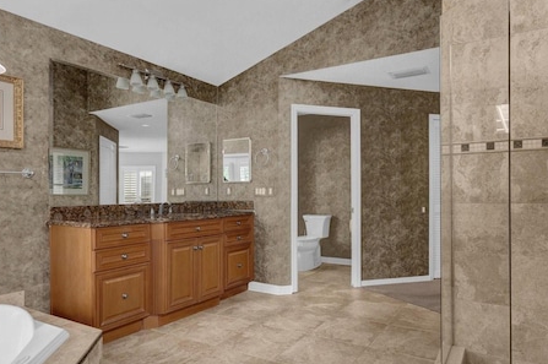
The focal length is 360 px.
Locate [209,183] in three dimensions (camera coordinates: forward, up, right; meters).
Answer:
(4.31, -0.02, -0.74)

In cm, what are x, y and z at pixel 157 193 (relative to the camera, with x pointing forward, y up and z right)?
(375, -12, -114)

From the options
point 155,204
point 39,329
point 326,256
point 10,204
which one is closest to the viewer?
point 39,329

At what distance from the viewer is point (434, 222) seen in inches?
163

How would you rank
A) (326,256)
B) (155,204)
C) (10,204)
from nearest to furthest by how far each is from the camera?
(10,204)
(155,204)
(326,256)

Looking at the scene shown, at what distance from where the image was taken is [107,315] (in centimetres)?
267

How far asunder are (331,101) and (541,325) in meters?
2.94

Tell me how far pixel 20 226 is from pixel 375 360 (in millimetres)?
2627

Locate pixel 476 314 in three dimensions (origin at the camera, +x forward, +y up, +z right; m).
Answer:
(1.94, -0.78, 1.19)

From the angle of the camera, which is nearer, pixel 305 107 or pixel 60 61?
pixel 60 61

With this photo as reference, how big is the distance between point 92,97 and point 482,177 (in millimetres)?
3063

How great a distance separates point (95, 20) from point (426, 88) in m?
3.36

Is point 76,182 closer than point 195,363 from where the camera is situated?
No

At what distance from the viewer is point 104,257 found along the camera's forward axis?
268 centimetres

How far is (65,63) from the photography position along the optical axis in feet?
9.95

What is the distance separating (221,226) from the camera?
11.8 ft

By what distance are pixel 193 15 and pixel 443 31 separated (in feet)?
6.85

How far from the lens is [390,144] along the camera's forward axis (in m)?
4.12

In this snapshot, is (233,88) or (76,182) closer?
(76,182)

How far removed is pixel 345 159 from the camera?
18.4 feet

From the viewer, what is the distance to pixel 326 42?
3596 millimetres

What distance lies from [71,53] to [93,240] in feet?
5.00

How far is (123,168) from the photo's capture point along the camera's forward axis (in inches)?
135
